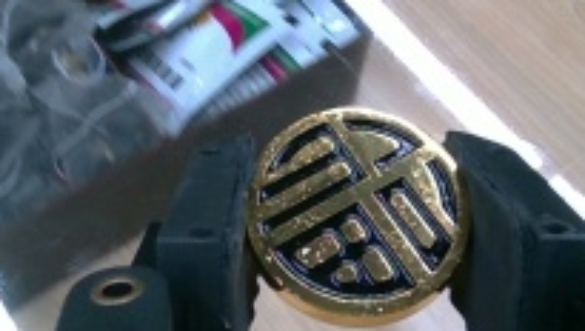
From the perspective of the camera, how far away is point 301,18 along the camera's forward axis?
28.6 cm

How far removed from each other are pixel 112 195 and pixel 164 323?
0.183 metres

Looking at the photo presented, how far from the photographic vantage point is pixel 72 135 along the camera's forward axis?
24.3cm

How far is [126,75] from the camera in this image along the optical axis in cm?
26.8

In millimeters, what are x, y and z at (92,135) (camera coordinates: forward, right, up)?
(242, -78, 12)

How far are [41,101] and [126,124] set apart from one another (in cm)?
3.7

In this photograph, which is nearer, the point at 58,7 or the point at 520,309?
the point at 520,309

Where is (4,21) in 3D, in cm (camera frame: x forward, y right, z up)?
(26.5, -12.4, 6.2)

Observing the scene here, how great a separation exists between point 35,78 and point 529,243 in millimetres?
229

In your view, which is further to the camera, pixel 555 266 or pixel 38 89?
pixel 38 89

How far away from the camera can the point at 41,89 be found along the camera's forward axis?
0.818ft

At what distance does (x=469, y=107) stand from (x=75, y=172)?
8.01 inches

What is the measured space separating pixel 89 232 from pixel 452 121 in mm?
188

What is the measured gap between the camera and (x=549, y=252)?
68mm

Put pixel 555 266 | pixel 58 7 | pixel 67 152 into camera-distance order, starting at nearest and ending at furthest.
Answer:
pixel 555 266 < pixel 67 152 < pixel 58 7

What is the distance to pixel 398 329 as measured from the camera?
26.9 cm

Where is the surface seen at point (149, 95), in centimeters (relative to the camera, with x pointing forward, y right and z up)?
(25.1, -5.8, 2.9)

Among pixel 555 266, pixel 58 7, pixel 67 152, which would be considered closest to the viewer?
pixel 555 266

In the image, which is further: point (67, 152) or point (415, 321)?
point (415, 321)

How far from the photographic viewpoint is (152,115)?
0.808 feet

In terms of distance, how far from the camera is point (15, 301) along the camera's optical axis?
0.254 m

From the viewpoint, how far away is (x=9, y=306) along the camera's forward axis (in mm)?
254

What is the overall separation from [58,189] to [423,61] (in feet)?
0.675
